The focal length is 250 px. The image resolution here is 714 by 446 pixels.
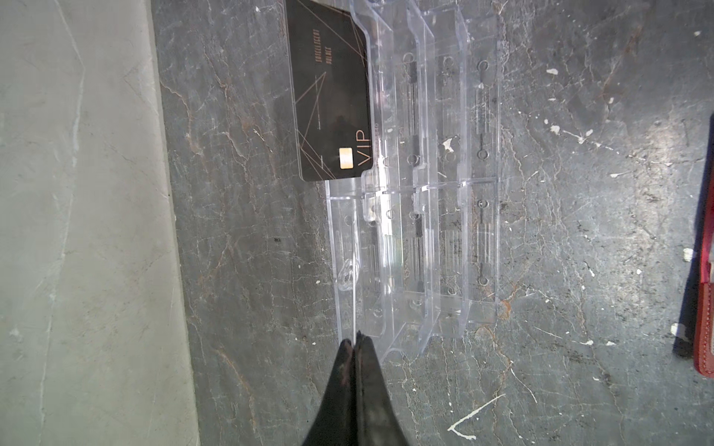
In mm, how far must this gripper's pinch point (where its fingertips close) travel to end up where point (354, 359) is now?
14

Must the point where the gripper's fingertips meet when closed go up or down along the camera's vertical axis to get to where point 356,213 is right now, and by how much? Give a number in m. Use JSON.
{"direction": "up", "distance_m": 0.049}

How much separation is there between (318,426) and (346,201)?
0.641 ft

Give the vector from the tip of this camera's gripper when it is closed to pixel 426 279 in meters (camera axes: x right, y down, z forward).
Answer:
(0.065, 0.008, 0.136)

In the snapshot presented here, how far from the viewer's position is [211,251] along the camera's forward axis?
0.328 meters

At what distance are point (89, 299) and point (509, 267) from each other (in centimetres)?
45.4

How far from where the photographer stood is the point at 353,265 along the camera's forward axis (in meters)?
0.254

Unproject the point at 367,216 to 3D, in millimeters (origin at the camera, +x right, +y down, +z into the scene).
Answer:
(10, 5, 242)

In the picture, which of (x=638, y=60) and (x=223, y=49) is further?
(x=223, y=49)

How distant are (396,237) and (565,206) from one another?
130 millimetres

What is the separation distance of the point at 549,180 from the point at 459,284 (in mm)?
103

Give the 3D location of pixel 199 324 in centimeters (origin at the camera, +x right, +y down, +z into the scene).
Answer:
(-22.7, 15.3, 36.0)

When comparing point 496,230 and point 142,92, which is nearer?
point 496,230

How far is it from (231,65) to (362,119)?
21.2 cm

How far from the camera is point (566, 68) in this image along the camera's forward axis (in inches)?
6.81

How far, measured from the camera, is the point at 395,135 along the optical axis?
221 mm

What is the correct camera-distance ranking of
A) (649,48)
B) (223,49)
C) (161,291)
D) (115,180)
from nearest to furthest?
(649,48), (223,49), (115,180), (161,291)

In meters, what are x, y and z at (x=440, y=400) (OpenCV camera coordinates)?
(0.082, 0.173, 0.244)

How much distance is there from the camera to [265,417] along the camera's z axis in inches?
13.37

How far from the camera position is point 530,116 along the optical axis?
0.604 feet

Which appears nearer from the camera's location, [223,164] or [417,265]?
[417,265]

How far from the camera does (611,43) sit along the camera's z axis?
0.534 ft

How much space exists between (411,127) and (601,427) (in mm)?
272

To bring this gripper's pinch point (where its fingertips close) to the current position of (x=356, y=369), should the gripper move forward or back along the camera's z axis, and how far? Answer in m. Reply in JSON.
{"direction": "back", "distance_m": 0.017}

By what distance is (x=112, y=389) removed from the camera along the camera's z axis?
0.321 metres

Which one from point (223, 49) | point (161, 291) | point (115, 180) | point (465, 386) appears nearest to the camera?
point (465, 386)

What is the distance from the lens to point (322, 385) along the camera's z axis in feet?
0.966
